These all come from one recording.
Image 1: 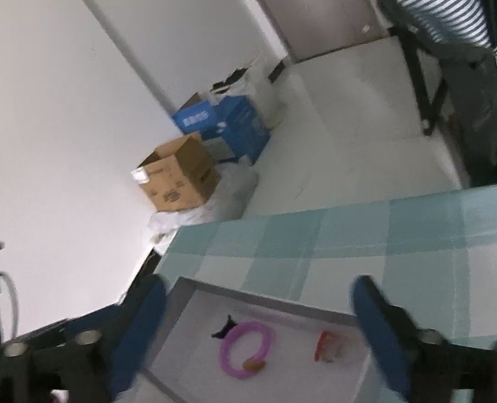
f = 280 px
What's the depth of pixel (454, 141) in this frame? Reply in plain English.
About 0.75 m from the camera.

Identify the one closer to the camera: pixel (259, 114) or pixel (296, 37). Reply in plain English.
That's pixel (259, 114).

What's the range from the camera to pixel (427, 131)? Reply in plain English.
That's 0.81 m.

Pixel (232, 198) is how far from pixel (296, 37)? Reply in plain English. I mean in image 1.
Somewhere around 1.76 m.

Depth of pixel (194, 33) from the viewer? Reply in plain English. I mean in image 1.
Somewhere near 1.45 m.

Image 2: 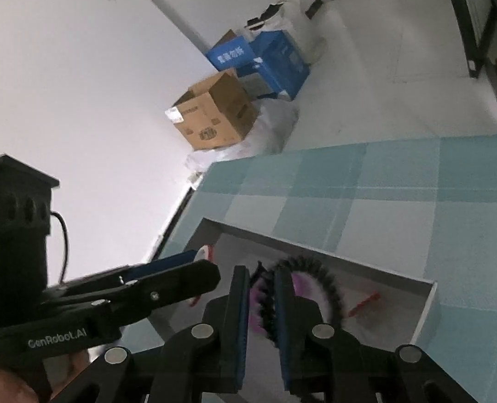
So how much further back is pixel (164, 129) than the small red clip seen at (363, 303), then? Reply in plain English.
Pixel (164, 129) is farther by 0.92 m.

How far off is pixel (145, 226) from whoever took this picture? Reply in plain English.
1.06 m or so.

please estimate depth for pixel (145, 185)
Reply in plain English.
It's about 1.04 m away.

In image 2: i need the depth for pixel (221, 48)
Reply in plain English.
Around 1.10 m.

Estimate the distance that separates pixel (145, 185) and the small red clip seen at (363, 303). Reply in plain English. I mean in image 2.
Around 1.01 m.

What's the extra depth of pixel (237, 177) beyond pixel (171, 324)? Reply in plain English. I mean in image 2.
Roughly 0.13 m farther from the camera.

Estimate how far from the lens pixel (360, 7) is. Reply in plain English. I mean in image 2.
Maybe 1.44 m.

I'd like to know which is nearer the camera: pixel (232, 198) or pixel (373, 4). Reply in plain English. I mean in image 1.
Pixel (232, 198) is nearer.

